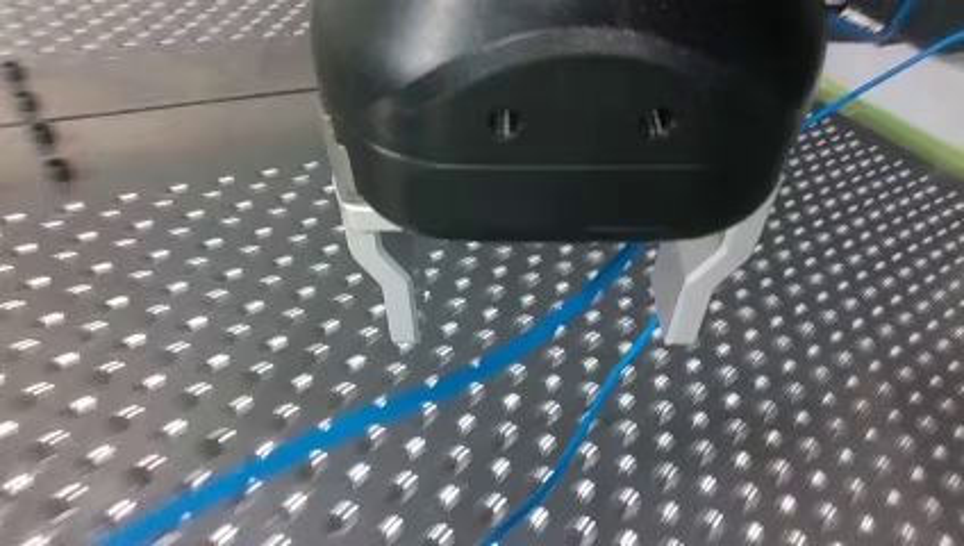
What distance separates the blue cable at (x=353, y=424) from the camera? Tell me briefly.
Around 0.222m.
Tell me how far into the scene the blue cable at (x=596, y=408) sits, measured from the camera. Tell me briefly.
Maybe 0.251m.
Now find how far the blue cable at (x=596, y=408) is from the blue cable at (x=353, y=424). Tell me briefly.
Best guess: 0.087m.
